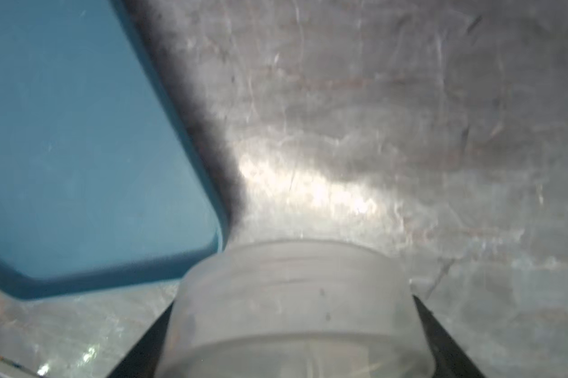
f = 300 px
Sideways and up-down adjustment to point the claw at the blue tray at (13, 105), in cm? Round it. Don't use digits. left by sixteen centimetres, up by three centimetres
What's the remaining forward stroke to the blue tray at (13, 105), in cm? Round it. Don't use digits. ten centimetres
